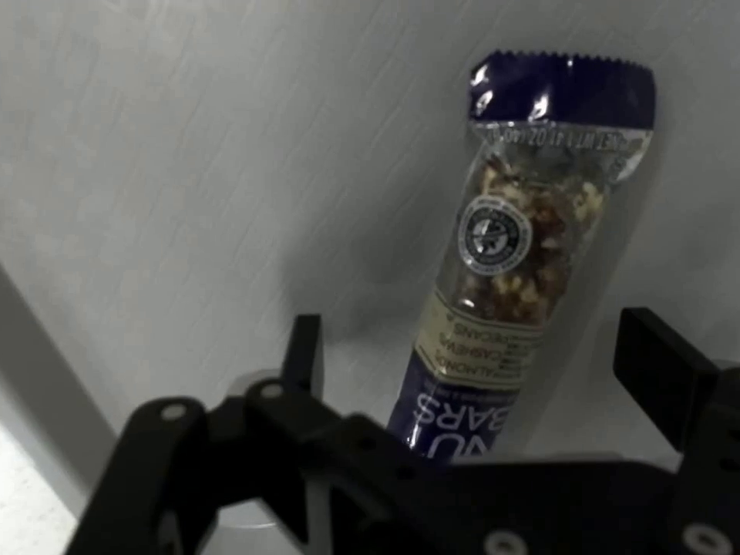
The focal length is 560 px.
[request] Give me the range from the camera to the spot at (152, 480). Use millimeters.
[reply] 88 mm
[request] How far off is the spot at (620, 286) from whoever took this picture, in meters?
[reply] 0.17 m
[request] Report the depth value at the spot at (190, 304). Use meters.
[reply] 0.17 m
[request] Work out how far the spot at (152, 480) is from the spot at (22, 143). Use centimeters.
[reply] 10 cm
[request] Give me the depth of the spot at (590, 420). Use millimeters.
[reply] 201 mm
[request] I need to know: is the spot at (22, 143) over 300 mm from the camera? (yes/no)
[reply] no
